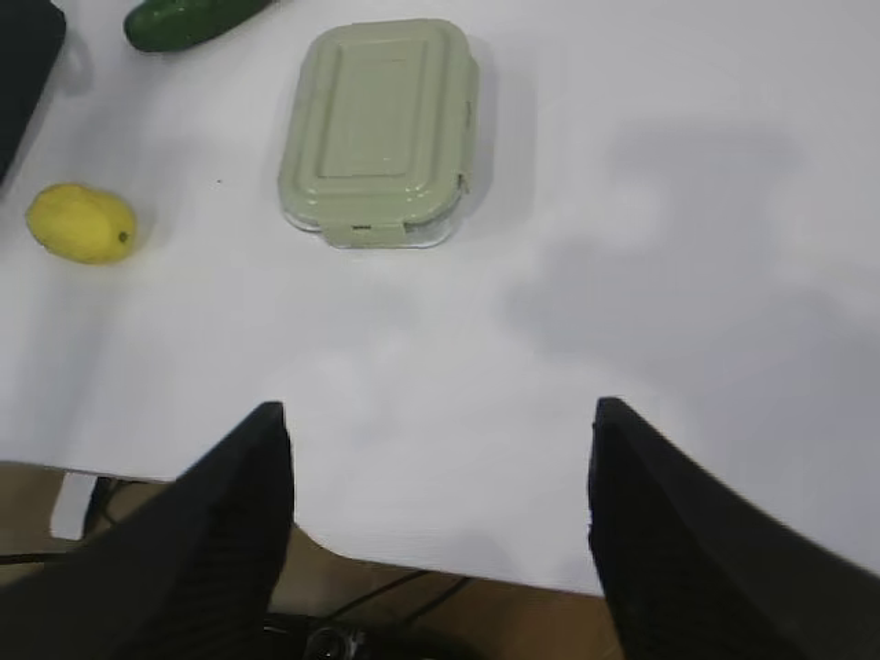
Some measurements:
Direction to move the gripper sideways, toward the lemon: left.
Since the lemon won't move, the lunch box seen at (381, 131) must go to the left in the image to meet it.
